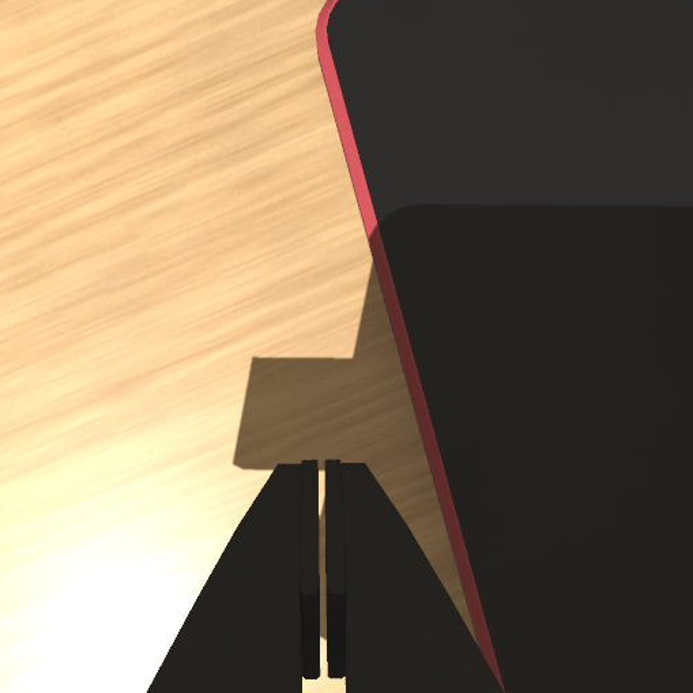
- the phone sideways correction: 1.8 inches to the right
- the spot at (430,296) fingertip range: 1.7 inches
- remaining gripper advance to the phone: 1.4 inches
